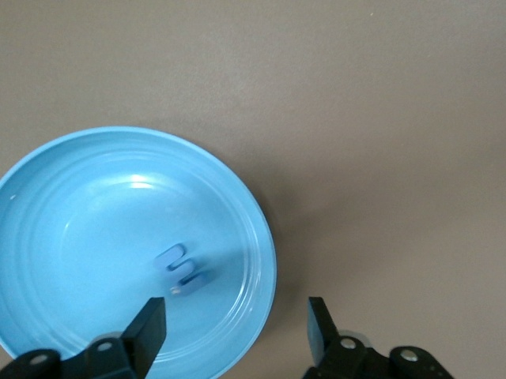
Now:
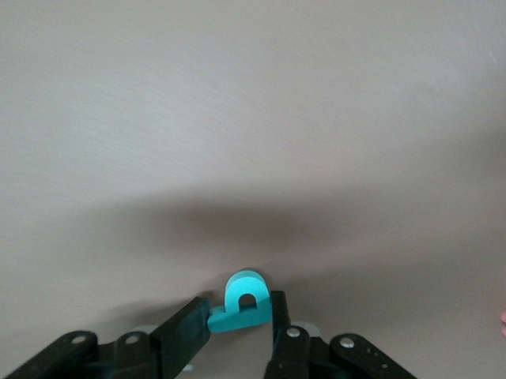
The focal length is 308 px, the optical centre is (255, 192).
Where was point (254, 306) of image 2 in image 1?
moved
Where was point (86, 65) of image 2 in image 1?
out of view
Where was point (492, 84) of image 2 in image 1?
out of view
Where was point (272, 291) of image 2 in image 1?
on the gripper
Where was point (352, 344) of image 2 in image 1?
on the gripper
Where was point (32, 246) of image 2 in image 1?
[455, 38]
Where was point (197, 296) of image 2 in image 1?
on the gripper
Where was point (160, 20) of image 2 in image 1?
out of view
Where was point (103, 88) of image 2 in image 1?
out of view
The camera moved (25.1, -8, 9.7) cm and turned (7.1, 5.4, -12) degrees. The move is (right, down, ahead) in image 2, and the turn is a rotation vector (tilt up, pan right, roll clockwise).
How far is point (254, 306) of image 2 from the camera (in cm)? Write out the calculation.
In image 1: it moved, so can't triangulate
Depth ≈ 15.4 cm
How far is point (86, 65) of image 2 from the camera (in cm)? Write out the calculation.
In image 1: out of view, so can't triangulate
Depth ≈ 14.7 cm
